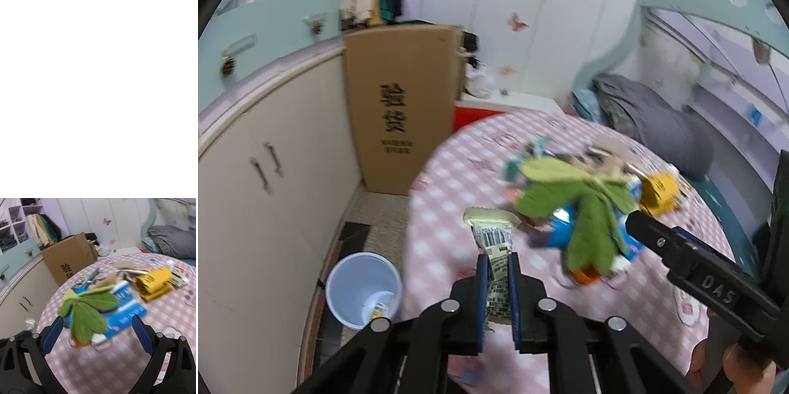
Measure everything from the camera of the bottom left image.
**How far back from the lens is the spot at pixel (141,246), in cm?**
127.4

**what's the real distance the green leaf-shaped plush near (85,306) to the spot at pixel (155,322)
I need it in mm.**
134

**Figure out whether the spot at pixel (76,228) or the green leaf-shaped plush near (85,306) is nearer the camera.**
green leaf-shaped plush near (85,306)

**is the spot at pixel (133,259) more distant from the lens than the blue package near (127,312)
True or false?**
True

